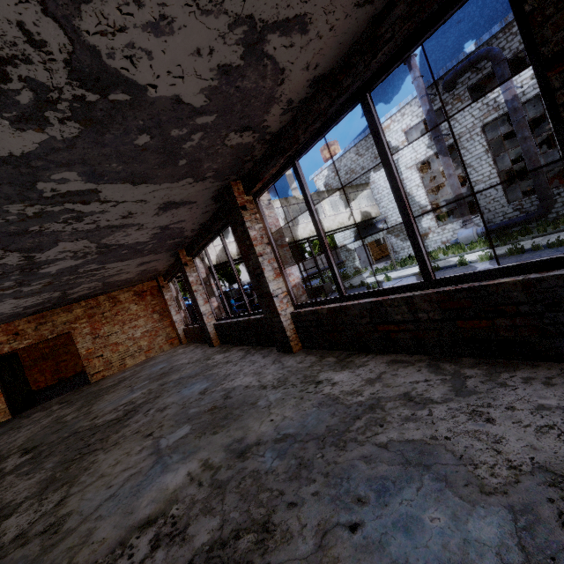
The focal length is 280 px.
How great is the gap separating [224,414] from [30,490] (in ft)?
8.12

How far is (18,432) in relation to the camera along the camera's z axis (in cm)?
700

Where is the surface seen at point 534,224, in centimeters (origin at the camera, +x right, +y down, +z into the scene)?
(1412, -323, 1577)

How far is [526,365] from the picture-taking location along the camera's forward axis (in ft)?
7.52

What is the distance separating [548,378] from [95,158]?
14.6 ft

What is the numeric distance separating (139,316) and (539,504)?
526 inches

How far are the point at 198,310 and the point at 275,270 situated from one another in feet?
15.6

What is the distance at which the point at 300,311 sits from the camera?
15.6 feet

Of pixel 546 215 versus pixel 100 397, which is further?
pixel 546 215

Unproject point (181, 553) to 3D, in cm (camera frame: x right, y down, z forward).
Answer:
(-62, 166, 172)

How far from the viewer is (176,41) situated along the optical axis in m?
2.02

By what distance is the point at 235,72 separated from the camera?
2500 millimetres

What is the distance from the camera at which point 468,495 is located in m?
1.43

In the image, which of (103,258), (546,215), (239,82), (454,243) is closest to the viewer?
(239,82)

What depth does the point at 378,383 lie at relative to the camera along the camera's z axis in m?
2.87

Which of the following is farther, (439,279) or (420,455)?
(439,279)

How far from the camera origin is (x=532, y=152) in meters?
15.2

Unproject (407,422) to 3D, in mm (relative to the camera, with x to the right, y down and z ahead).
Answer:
(952, 1066, 2139)

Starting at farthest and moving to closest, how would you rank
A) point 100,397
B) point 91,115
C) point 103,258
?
point 100,397
point 103,258
point 91,115

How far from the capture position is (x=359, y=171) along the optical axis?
1000 inches

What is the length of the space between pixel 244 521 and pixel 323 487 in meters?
0.54

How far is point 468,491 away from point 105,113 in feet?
12.0

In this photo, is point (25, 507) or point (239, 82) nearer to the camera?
point (239, 82)
